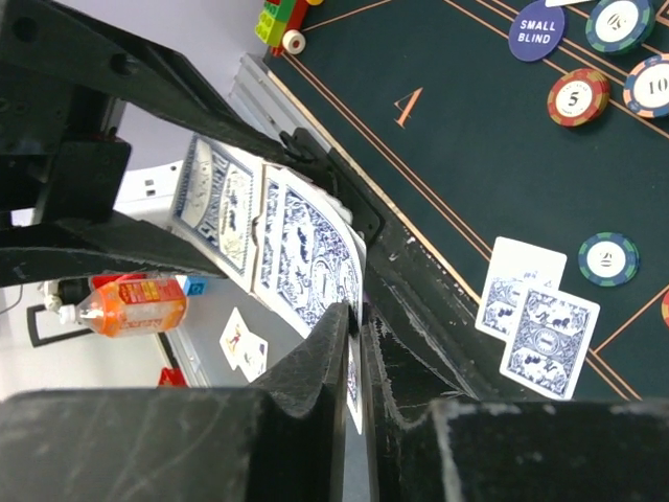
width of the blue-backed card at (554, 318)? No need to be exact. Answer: It measures about 0.06 metres.
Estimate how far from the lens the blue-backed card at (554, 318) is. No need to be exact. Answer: Around 0.37 metres.
